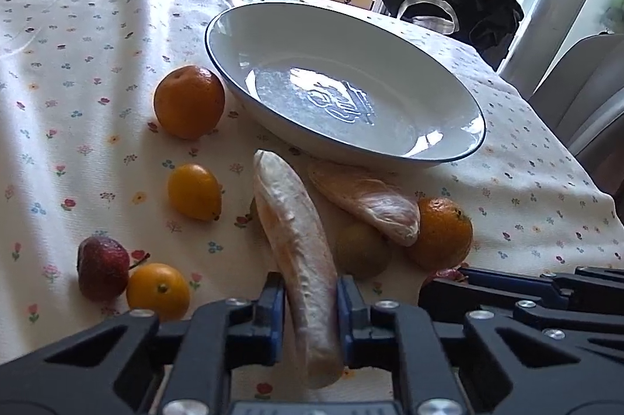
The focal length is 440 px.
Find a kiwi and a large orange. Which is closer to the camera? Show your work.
Kiwi: pixel (362, 251), depth ~ 19.8 cm
Large orange: pixel (190, 96), depth ~ 22.5 cm
Depths: 19.8 < 22.5
Closer to the camera: kiwi
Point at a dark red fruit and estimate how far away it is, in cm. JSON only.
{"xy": [102, 259], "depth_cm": 14.7}
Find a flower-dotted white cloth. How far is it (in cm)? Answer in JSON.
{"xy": [4, 136], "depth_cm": 18.3}
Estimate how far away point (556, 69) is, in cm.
113.5
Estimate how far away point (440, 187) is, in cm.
28.5
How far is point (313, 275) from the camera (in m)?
0.13
